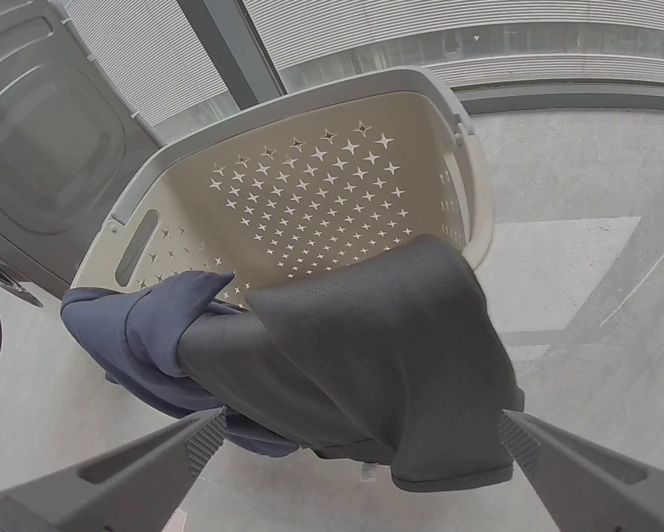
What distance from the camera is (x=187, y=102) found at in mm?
905

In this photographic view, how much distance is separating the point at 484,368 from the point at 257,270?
466 millimetres

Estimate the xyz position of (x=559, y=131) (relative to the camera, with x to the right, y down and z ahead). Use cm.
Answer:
(58.6, -35.4, 59.3)

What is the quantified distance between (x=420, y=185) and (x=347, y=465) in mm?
405

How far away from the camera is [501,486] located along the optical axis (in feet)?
0.96

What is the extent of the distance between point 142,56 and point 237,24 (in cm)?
41.1

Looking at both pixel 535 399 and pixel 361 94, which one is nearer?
pixel 361 94

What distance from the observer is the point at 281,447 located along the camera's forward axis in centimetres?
36.2

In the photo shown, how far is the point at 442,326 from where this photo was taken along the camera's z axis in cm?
10.5

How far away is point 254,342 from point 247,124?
0.867 ft

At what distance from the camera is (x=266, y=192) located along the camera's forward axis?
0.40 meters

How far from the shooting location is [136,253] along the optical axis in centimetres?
33.3

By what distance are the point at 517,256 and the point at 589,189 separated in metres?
0.26

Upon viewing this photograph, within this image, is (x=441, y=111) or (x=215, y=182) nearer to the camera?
(x=441, y=111)

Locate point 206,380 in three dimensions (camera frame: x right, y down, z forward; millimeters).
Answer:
(-96, 87, 208)

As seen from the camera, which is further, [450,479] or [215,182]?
[215,182]

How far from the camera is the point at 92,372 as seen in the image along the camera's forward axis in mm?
709

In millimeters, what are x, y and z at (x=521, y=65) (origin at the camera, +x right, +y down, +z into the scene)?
(532, -579, 641)

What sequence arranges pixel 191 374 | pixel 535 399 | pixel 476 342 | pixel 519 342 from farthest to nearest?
pixel 519 342 > pixel 535 399 > pixel 191 374 > pixel 476 342

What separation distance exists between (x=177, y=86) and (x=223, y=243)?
788mm

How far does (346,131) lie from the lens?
311 millimetres

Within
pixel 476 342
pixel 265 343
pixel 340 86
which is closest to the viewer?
pixel 476 342

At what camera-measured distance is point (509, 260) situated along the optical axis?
470mm
